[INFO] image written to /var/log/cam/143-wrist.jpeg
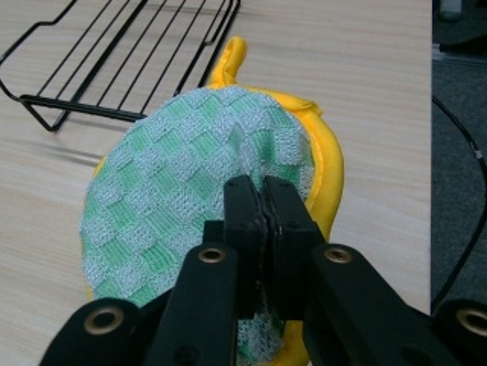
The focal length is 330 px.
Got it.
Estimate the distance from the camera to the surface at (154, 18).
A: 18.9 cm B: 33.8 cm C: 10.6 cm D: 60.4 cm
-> B
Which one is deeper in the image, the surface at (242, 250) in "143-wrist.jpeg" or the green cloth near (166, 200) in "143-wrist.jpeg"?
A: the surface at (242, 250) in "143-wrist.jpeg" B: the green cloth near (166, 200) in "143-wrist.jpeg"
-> B
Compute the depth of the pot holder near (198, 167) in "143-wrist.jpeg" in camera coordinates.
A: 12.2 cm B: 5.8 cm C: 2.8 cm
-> A
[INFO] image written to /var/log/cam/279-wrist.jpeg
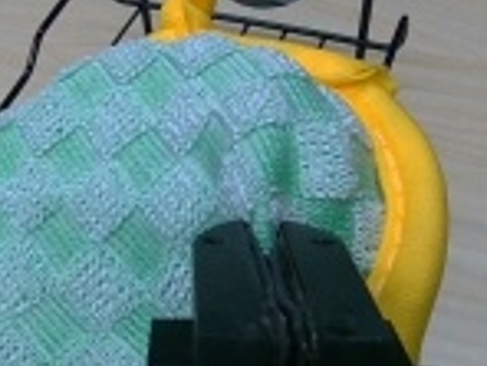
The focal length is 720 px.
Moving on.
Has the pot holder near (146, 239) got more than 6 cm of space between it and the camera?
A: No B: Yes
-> B
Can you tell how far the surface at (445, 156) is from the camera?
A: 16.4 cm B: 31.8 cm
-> B
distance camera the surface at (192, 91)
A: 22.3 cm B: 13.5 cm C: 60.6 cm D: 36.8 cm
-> B
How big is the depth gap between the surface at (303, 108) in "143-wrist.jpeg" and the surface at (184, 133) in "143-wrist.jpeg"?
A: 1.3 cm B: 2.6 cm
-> B
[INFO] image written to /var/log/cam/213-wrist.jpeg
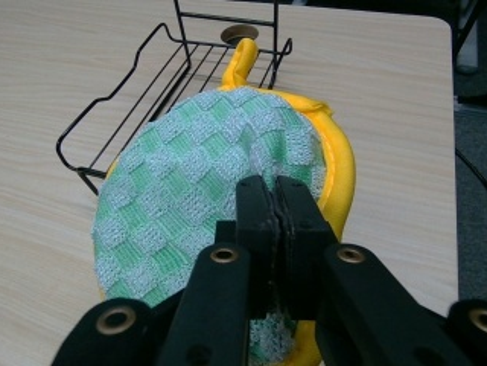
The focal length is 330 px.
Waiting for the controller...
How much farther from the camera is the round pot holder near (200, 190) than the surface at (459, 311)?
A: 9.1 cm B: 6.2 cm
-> B
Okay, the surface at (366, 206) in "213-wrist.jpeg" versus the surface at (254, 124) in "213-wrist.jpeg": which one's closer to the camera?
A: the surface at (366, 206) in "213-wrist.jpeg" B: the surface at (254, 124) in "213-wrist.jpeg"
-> B
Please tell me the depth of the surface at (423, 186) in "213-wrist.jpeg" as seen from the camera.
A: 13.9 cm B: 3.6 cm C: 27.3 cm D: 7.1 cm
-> C
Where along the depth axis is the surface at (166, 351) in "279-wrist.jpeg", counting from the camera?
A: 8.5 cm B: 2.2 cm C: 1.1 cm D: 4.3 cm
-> A
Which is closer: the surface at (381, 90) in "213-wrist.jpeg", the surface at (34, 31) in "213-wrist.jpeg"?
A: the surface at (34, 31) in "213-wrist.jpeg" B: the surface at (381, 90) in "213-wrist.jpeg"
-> B
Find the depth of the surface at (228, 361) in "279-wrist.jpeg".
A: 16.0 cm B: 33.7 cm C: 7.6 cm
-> C
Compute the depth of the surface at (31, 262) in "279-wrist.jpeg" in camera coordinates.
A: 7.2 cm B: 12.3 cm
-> B
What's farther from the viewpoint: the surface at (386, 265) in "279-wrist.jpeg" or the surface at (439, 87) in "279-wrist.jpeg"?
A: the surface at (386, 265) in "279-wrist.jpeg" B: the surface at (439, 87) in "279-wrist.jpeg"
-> B
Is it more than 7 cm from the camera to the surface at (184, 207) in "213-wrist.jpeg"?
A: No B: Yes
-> B
